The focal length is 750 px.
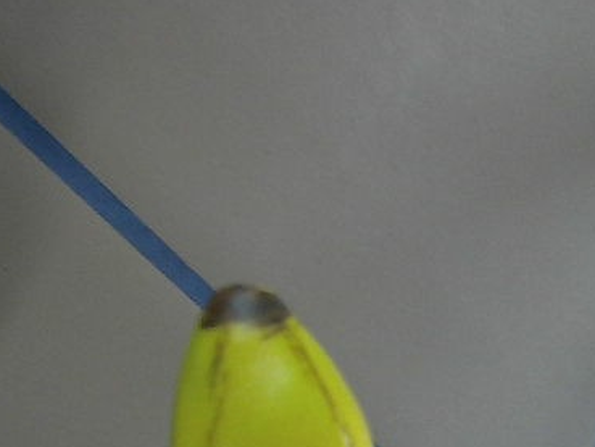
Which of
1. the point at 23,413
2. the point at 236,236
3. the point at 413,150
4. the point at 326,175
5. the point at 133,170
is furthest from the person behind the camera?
the point at 413,150

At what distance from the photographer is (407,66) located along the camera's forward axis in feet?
1.176

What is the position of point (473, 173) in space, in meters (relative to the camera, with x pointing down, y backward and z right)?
(-0.024, -0.382, 0.086)

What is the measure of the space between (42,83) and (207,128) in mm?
68

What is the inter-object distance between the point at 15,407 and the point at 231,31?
0.172 metres

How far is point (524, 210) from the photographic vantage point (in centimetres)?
40.1

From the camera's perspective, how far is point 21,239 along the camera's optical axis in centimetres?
26.9

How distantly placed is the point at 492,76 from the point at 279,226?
0.140 metres

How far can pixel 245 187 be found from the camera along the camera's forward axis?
0.317m

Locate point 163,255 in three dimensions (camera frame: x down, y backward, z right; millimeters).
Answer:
(13, -298, -54)

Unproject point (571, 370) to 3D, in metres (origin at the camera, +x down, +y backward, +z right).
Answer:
(0.080, -0.424, 0.149)

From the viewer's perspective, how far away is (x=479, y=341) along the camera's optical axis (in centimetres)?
38.9

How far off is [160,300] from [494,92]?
200mm

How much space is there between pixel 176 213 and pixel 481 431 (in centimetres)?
20.1

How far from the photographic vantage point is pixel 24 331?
27.0 cm

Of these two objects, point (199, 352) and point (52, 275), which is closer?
point (199, 352)

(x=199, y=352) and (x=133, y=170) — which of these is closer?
(x=199, y=352)

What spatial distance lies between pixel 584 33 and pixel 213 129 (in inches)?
8.83

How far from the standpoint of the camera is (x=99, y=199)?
11.17 inches

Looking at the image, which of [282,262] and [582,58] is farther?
[582,58]

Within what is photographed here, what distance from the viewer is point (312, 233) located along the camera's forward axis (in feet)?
1.098

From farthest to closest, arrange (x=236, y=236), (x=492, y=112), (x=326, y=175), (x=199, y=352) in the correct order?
(x=492, y=112), (x=326, y=175), (x=236, y=236), (x=199, y=352)

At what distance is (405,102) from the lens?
35.9 centimetres
